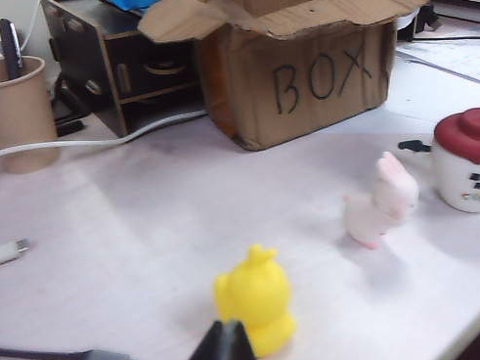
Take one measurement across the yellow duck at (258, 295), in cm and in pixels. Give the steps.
Actual size ≈ 5.1 cm
Opposite edges: (233, 268), (292, 333)
Size in the image = √((292 - 233)² + (333 - 268)²) = 88 px
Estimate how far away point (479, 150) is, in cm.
30.3
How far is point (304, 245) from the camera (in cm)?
32.3
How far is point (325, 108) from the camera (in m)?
0.46
